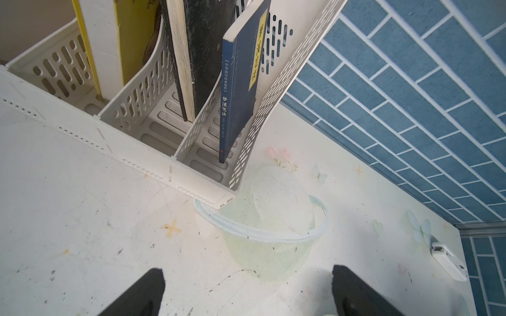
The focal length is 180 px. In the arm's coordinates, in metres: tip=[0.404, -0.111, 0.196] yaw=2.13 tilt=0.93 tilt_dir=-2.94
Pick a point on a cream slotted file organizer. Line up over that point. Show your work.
Cream slotted file organizer: at (153, 98)
Going straight down, the gripper lands at: (191, 254)
Error right in the image ≈ -0.085 m
Error up in the image ≈ 0.210 m
Image right, in the arm's axes = (cos(yaw), sin(yaw)) = (cos(2.13), sin(2.13)) = (-0.531, 0.848)
Image up, in the arm's axes = (-sin(yaw), cos(yaw)) = (-0.848, -0.531)
Move = error right * image right + error up * image up = -0.085 * (-0.531, 0.848) + 0.210 * (-0.848, -0.531) = (-0.133, -0.184) m
Goal = tip + move = (0.404, -0.111) + (-0.133, -0.184) = (0.271, -0.295) m
Length of the move = sqrt((-0.133)^2 + (-0.184)^2) = 0.227 m
Lined up to begin with (within 0.02 m)? 0.227 >= 0.02, so no
